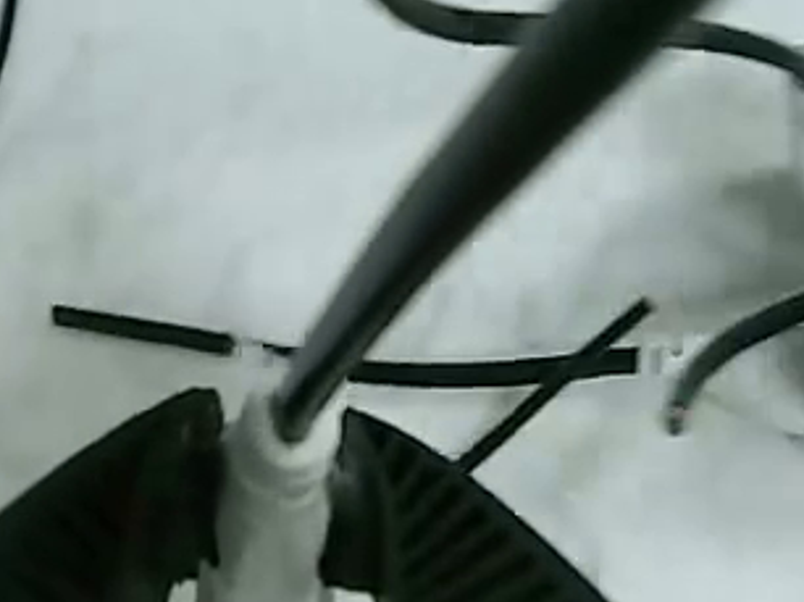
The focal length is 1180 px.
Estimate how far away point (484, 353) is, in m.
0.252
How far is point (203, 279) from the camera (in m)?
0.271
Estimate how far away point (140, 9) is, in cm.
31.0
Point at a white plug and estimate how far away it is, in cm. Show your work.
Location: (264, 561)
Edges: (216, 519), (326, 525)
Apparent span = sqrt((326 - 216)^2 + (525 - 519)^2) = 110 px
Real span: about 1.2 cm
Depth = focal length * real span / apparent span = 1180 * 1.2 / 110 = 12.9 cm
